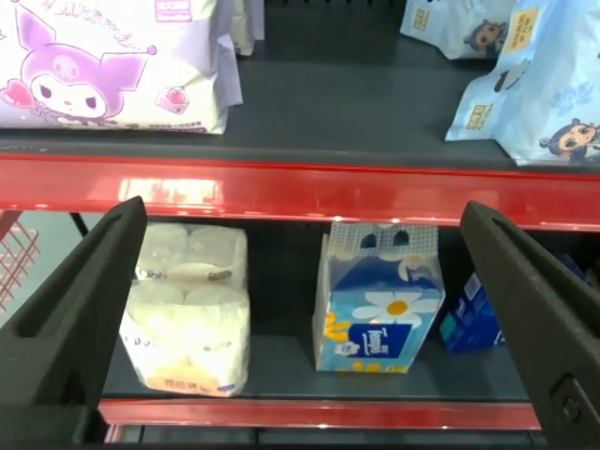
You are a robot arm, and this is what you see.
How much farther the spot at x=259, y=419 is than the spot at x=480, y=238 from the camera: 18.7 inches.
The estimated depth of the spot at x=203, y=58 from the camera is 10.0 inches.
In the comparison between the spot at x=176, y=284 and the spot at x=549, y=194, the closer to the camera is the spot at x=549, y=194.
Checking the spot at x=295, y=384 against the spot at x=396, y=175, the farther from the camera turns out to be the spot at x=295, y=384.
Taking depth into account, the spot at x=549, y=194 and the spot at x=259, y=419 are 19.2 inches apart.
